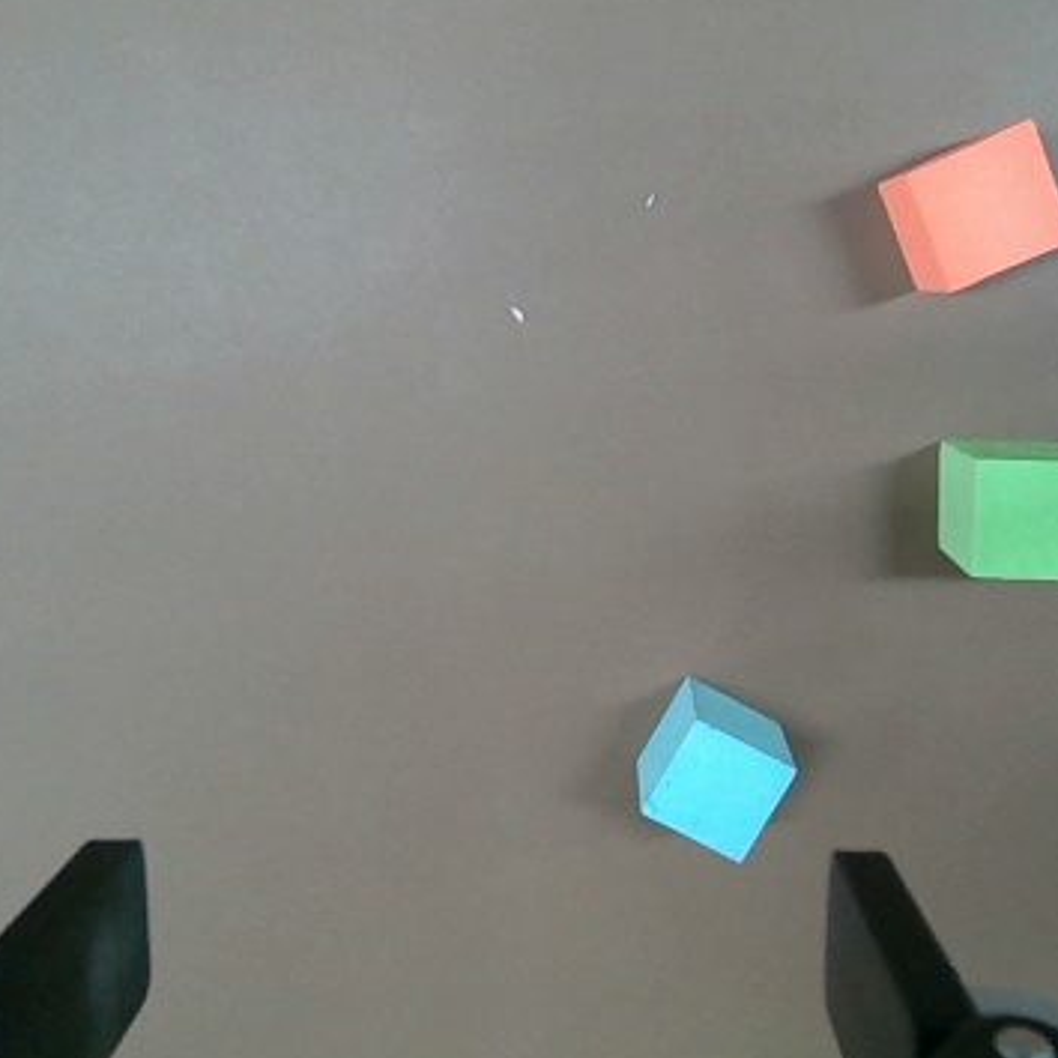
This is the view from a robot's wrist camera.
The distance separating the green block at (1014, 500) and the blue block at (715, 763) is roughly 0.196 m.
The picture puts the green block at (1014, 500) at a depth of 0.555 m.
Side to side, the width of the blue block at (715, 763) is about 0.073 m.
In this image, the depth of the blue block at (715, 763) is roughly 0.587 m.
